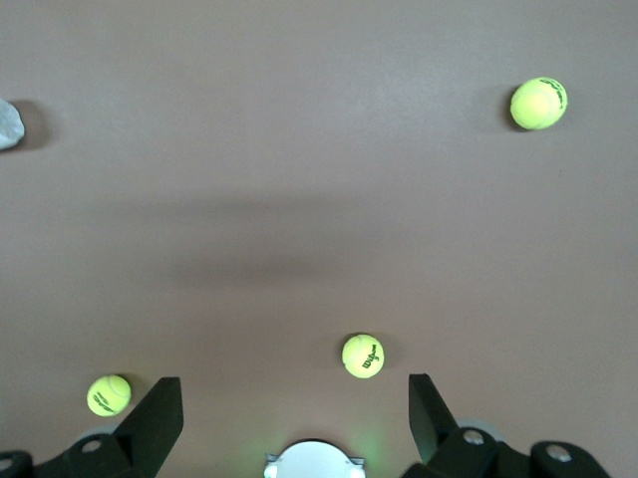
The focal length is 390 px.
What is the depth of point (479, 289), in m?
0.622
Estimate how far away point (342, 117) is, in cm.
56.9
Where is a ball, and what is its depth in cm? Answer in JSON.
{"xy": [363, 356], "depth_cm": 60.3}
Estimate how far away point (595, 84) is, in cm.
53.3
